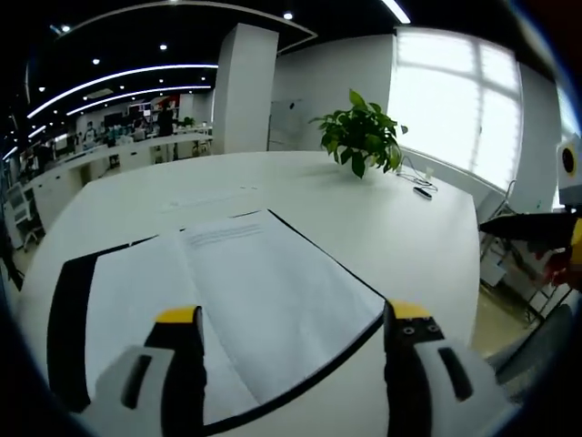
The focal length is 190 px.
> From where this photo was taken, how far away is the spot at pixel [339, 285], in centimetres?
22.7 centimetres.
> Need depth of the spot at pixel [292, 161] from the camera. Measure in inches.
36.9 inches.
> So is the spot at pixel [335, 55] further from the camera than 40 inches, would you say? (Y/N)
Y.
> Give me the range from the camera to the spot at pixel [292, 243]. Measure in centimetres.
30.4 centimetres.
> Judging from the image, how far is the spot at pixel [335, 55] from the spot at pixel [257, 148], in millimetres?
2048 millimetres.
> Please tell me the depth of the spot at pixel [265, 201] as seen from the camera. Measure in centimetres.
46.4 centimetres.
